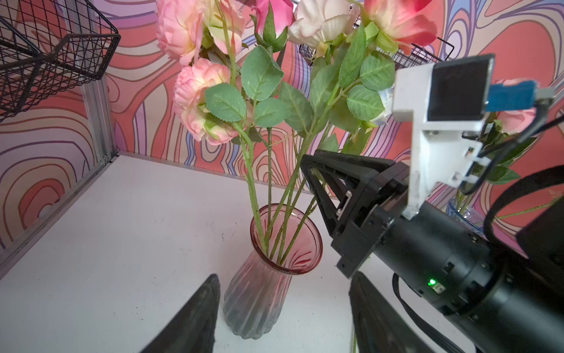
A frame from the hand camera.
Looking at the spot at pixel 211,195 and the spot at pixel 137,212, what sits nearer the lens is the spot at pixel 137,212.
The picture puts the spot at pixel 406,83 at a depth of 123 millimetres.
The picture puts the spot at pixel 335,307 at a depth of 429 millimetres.
Depth comparison of the spot at pixel 145,106 and the spot at pixel 438,85: the farther is the spot at pixel 145,106.
The camera is separated from the spot at pixel 68,193 by 453 millimetres.
The segment joining the spot at pixel 145,106 and the spot at pixel 438,85 has a length of 630 millimetres.
distance from the spot at pixel 211,195 to the spot at pixel 335,307 is roughly 400 millimetres
